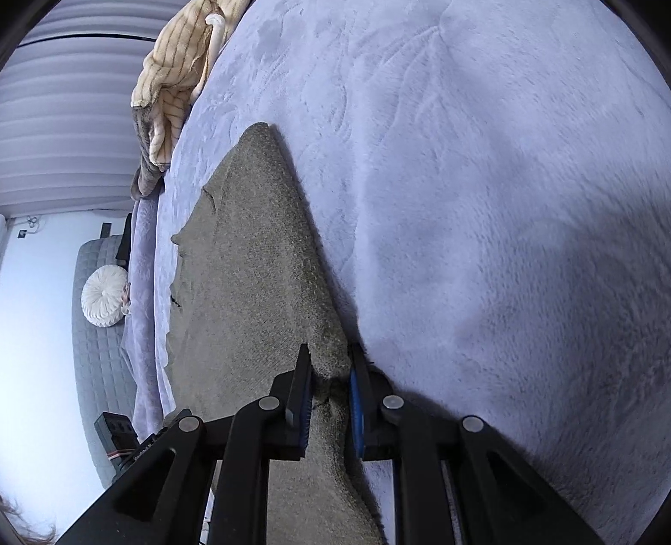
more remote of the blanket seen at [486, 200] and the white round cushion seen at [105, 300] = white round cushion
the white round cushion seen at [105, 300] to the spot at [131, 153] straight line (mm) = 1061
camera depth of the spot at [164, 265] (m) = 0.415
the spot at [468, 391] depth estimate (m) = 0.063
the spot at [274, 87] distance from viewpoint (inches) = 5.5
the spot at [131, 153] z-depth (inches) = 51.3
